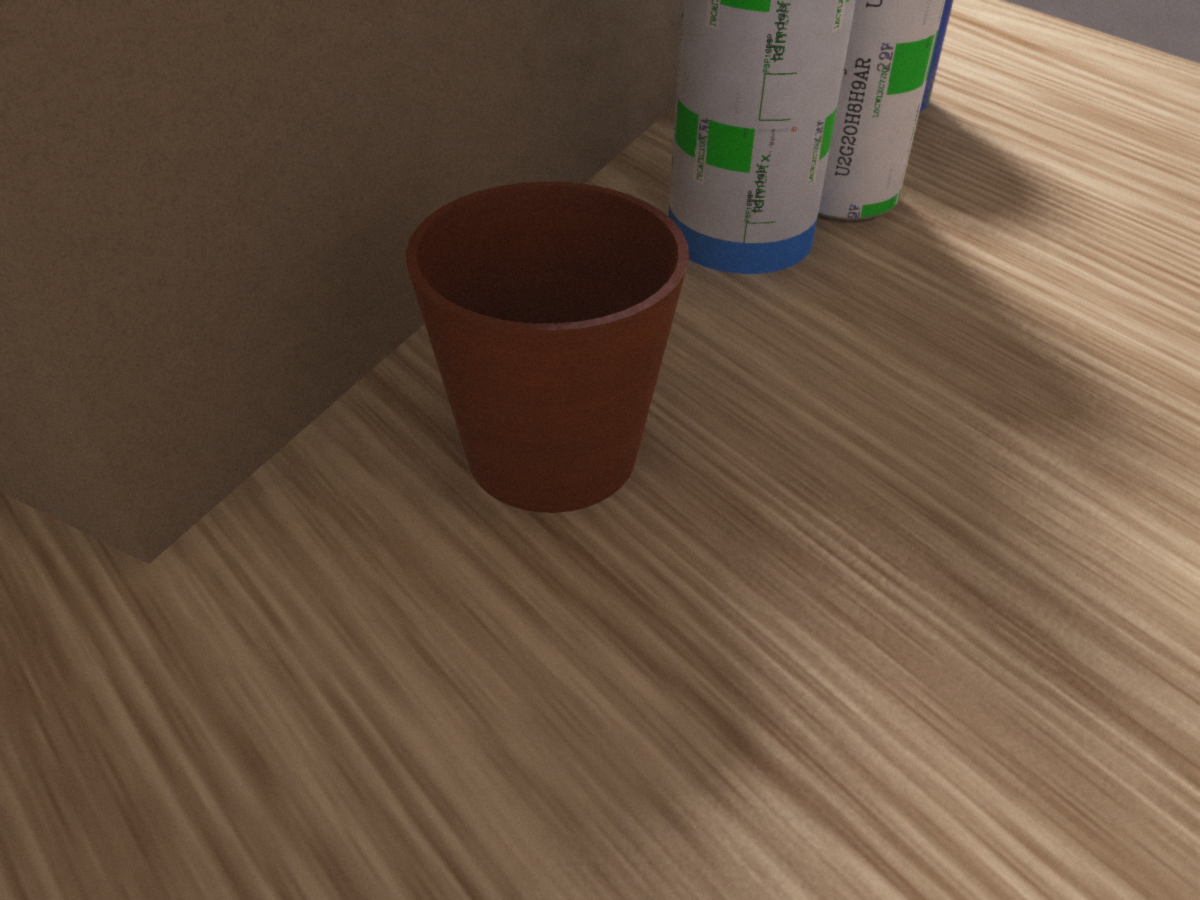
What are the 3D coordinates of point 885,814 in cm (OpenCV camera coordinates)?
(7.0, 9.0, 25.4)

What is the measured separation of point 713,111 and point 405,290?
0.14 m

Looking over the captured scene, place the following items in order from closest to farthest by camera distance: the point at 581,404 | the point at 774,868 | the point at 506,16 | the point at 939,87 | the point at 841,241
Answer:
the point at 774,868 → the point at 581,404 → the point at 506,16 → the point at 841,241 → the point at 939,87

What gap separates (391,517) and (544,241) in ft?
0.33

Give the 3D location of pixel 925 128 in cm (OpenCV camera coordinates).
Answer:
(17.2, -17.0, 54.4)

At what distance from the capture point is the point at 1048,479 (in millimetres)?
344

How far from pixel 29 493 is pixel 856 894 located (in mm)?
267

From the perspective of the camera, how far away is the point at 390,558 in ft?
1.03

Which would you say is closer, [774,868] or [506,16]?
[774,868]

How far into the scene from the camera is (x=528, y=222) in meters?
0.33

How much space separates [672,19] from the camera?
0.52 meters

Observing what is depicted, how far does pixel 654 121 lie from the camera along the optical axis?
543mm

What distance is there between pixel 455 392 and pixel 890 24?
0.24 m

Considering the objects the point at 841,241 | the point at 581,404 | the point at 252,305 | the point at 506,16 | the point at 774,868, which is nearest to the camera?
the point at 774,868

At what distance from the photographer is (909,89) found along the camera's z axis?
1.403 ft

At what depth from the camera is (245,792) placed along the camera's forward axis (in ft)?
0.84

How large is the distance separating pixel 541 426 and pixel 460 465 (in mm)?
58

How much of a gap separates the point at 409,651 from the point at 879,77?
0.977ft

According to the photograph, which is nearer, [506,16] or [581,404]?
[581,404]

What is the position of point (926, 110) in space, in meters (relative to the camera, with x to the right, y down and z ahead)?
(0.178, -0.185, 0.561)

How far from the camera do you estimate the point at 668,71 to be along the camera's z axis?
538 millimetres

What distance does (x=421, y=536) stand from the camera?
1.051 feet

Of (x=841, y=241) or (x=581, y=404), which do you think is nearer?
(x=581, y=404)
